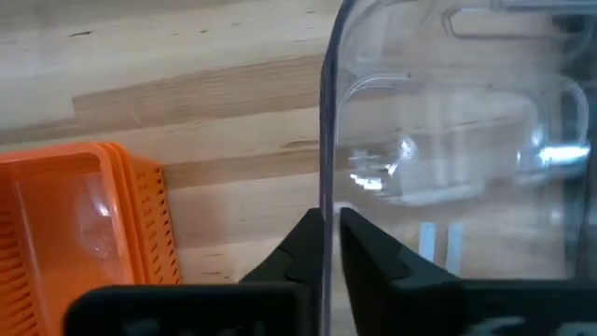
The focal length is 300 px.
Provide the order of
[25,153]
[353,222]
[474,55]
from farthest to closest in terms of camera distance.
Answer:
[474,55] > [25,153] > [353,222]

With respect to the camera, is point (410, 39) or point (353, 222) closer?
point (353, 222)

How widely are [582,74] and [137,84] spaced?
0.293m

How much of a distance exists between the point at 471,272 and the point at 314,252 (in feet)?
0.623

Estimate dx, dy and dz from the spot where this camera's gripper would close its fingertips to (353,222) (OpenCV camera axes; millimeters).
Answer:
(4, -2, -19)

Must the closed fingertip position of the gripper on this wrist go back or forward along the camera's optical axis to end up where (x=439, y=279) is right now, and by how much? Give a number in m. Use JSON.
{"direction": "back", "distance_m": 0.051}

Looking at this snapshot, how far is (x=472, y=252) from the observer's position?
0.690 feet

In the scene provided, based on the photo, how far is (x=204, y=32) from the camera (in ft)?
0.663

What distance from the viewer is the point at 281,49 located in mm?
204

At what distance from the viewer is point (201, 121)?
208 millimetres

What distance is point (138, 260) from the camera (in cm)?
15.6

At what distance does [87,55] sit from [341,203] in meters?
0.199

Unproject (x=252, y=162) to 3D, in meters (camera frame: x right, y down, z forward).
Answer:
(-0.037, -0.003, 0.213)

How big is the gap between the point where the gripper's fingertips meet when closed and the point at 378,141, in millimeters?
108

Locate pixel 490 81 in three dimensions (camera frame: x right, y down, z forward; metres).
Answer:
(0.121, -0.056, 0.197)

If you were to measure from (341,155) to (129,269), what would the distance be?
0.455 feet

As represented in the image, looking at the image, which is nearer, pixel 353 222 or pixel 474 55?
pixel 353 222

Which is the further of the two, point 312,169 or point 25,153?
point 312,169

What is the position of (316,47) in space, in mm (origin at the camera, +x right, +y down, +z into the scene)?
(8, -81, 204)

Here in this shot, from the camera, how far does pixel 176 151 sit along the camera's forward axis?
0.690ft

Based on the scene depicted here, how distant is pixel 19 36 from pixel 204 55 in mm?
122

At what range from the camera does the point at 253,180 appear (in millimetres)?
214

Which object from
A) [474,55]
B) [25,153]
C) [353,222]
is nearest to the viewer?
[353,222]

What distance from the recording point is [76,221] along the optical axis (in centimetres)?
20.8

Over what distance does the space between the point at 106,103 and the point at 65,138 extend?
39mm

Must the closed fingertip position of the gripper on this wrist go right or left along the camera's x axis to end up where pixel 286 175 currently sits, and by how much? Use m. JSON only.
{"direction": "left", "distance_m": 0.023}

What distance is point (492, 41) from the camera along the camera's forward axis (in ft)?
0.637
